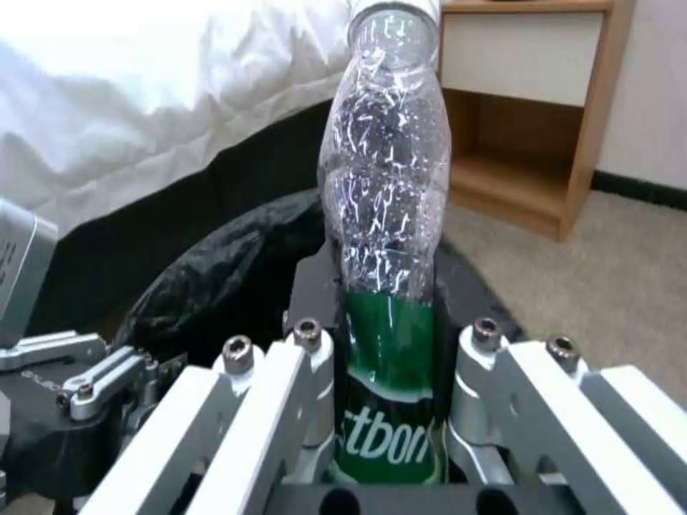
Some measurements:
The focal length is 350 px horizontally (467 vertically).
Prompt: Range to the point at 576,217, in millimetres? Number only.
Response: 1021

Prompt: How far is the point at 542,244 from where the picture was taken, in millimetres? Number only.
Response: 956

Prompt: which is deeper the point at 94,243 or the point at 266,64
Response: point at 266,64

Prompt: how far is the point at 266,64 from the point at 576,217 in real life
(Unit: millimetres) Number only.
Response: 926

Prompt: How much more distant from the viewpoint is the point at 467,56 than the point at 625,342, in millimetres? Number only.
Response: 235

